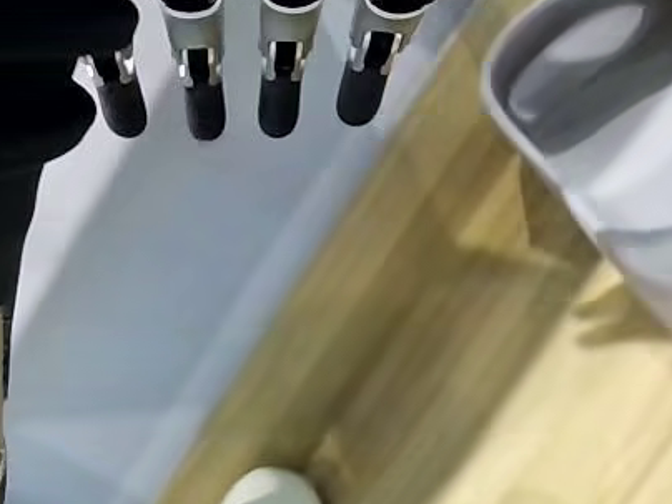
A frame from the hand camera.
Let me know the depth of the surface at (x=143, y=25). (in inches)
14 in
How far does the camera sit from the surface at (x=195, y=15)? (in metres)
0.13 m
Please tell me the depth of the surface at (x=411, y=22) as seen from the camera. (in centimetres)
13 cm
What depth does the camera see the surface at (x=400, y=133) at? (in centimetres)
37 cm
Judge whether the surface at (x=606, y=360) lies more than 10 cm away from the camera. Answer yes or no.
Yes
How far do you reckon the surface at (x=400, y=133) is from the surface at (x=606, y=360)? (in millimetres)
204 mm
